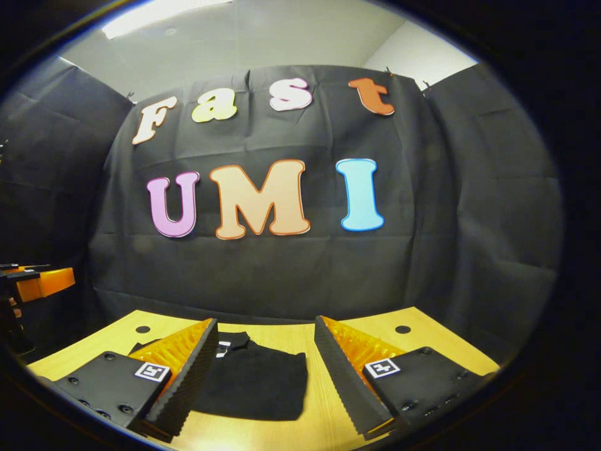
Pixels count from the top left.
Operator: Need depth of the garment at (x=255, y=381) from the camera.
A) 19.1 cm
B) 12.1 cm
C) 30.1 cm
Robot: C) 30.1 cm
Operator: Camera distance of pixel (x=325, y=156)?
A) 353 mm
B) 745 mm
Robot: B) 745 mm
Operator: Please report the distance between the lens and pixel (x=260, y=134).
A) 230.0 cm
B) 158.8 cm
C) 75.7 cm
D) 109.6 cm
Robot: C) 75.7 cm
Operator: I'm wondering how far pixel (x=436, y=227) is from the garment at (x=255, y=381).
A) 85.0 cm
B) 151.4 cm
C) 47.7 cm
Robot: A) 85.0 cm
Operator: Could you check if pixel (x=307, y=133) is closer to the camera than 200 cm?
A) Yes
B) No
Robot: A) Yes
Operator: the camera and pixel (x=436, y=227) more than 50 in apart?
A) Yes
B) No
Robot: B) No
